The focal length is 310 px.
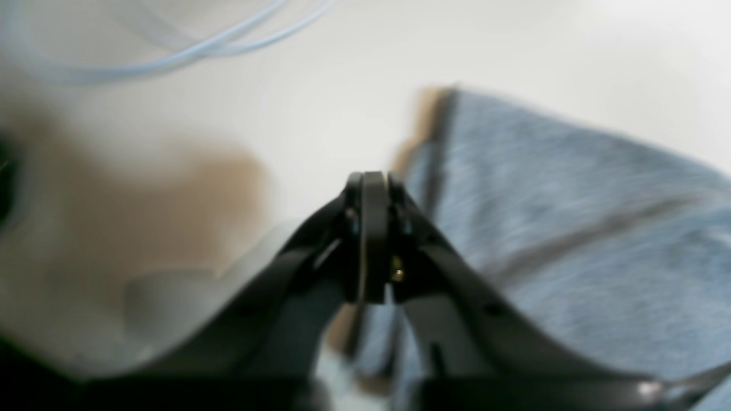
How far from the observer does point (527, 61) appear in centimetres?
20.4

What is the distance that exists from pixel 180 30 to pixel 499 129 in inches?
8.72

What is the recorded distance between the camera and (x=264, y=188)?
0.632 feet

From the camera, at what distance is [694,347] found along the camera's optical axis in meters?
0.177

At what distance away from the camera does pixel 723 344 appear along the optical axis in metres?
0.176

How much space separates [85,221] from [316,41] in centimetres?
18.5

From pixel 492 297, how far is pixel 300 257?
0.157 ft

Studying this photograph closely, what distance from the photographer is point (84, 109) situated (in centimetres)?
19.9

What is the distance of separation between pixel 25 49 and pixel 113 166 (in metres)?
0.106

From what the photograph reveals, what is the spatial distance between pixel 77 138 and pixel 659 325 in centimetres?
37.6

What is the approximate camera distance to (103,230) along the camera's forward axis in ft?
0.619

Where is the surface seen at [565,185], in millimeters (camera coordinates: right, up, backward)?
(121, 14, -192)

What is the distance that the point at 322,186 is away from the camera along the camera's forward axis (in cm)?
19.3

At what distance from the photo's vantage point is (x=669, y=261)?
0.185 m

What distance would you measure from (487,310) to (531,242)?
14.2 cm

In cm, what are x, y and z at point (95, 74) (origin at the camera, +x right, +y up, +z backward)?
(-18.3, 8.9, -20.2)

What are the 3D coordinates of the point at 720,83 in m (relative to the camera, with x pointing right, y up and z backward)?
(0.231, 0.083, -0.200)

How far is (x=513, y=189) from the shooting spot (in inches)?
7.59
